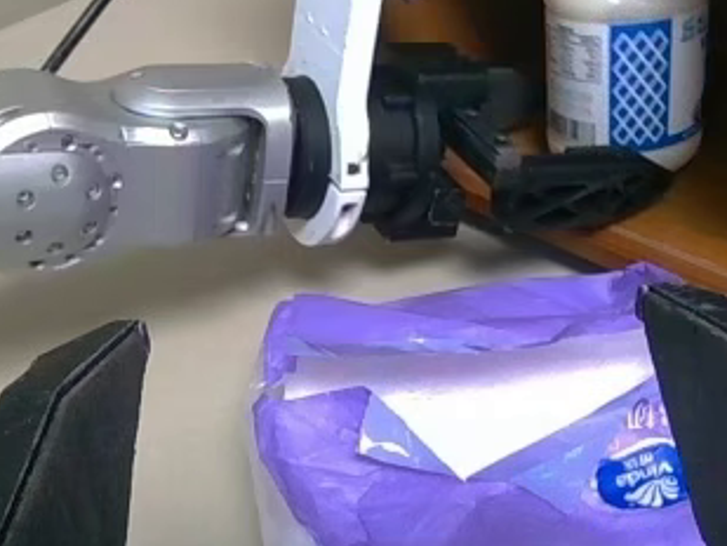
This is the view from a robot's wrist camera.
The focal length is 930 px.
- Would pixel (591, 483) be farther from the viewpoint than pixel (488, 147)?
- No
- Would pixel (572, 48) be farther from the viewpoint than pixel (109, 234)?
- Yes
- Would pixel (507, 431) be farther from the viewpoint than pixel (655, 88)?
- No
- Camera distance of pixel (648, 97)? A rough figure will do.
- 12 in
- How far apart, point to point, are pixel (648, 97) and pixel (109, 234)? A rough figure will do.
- 7 in
